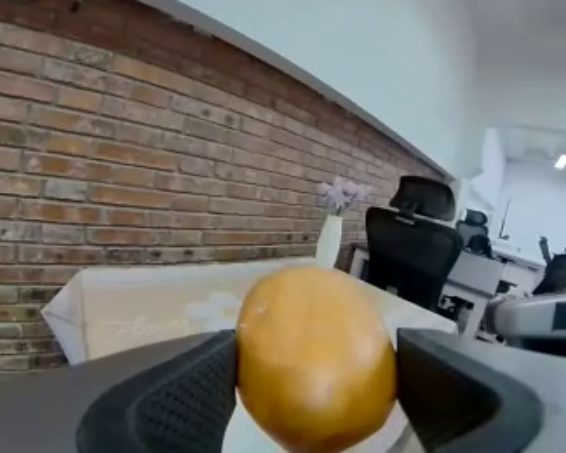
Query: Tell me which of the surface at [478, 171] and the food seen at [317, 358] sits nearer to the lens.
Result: the food seen at [317, 358]
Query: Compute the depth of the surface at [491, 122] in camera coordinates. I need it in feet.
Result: about 7.0 feet
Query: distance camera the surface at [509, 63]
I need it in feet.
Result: about 6.3 feet
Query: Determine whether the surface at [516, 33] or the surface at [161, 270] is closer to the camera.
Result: the surface at [161, 270]
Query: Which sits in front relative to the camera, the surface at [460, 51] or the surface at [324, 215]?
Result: the surface at [324, 215]
